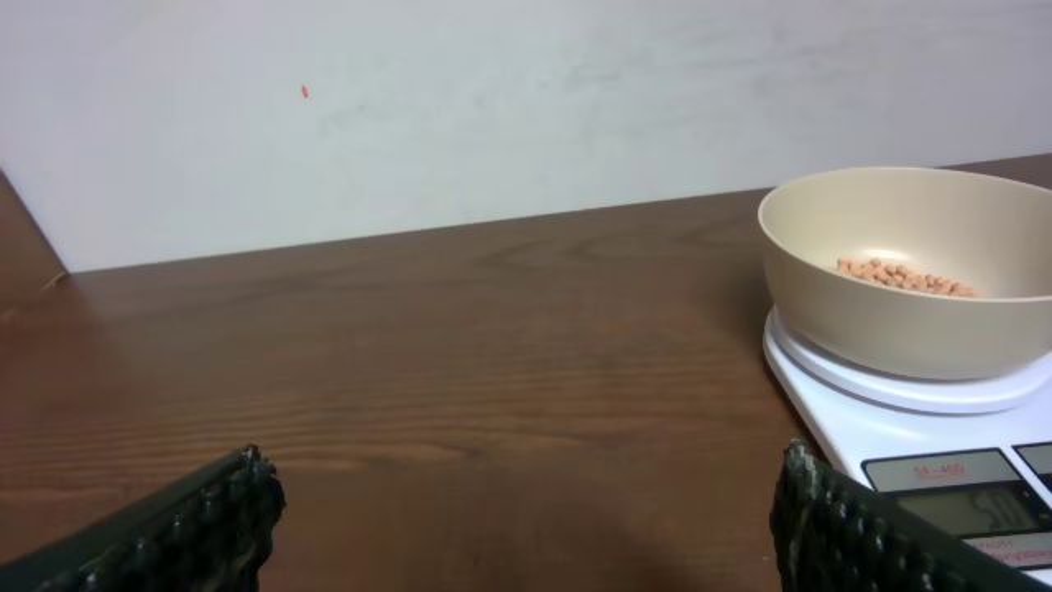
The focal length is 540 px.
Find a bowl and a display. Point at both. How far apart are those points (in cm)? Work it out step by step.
Bowl: at (959, 224), depth ≈ 33.3 cm
Display: at (977, 510), depth ≈ 23.2 cm
Offset across the image ≈ 15.8 cm
Depth offset = 33.3 - 23.2 = 10.1 cm
Distance = √(offset across the image² + depth offset²) = √(15.8² + 10.1²) = 18.8 cm
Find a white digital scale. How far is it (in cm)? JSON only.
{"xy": [941, 443], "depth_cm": 25.8}
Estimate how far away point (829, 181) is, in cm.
35.6
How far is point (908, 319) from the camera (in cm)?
24.0
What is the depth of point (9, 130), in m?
0.547
